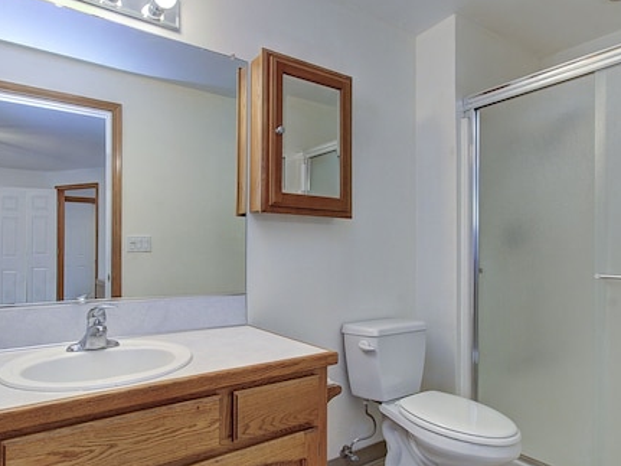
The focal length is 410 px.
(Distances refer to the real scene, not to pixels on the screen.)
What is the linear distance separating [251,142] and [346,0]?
0.91 metres

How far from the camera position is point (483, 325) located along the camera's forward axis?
213 cm

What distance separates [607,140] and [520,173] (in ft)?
1.21

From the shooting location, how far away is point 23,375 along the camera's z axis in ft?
3.22

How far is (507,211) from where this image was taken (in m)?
2.17

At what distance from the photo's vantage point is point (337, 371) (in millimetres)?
1927

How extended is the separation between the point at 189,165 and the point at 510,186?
63.4 inches

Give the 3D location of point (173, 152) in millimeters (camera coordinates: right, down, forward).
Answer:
(-514, -297, 1528)

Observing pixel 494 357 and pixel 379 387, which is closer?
pixel 379 387

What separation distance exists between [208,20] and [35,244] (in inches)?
41.3

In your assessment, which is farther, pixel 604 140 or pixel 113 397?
pixel 604 140

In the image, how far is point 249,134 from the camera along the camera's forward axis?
67.0 inches

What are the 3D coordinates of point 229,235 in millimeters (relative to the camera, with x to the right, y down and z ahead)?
(-327, 15, 1635)

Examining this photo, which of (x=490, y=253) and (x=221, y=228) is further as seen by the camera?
(x=490, y=253)

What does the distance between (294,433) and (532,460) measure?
1431mm

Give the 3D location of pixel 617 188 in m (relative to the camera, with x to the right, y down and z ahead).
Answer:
(1.33, -0.19, 1.87)

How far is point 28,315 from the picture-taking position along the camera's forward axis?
1.21m

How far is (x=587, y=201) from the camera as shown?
1941 mm

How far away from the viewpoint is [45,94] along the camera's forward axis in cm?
131

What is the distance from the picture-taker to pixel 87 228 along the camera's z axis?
1.34 metres

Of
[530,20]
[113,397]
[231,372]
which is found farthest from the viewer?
[530,20]

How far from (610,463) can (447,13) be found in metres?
2.20

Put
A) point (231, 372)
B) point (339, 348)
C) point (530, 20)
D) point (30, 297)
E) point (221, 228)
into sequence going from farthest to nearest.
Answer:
1. point (530, 20)
2. point (339, 348)
3. point (221, 228)
4. point (30, 297)
5. point (231, 372)
